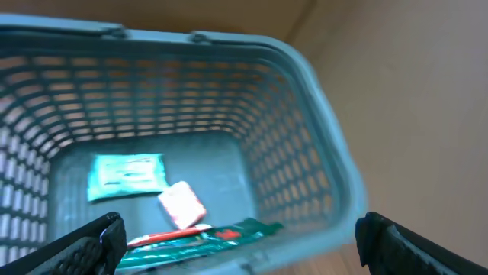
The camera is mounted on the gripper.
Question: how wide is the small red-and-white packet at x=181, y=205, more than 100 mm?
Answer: No

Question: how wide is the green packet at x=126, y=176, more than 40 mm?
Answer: Yes

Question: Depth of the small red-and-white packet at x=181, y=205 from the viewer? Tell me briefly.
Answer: From the viewpoint of this photo, the small red-and-white packet at x=181, y=205 is 444 mm away.

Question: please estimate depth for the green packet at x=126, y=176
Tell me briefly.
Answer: The estimated depth of the green packet at x=126, y=176 from the camera is 430 mm.

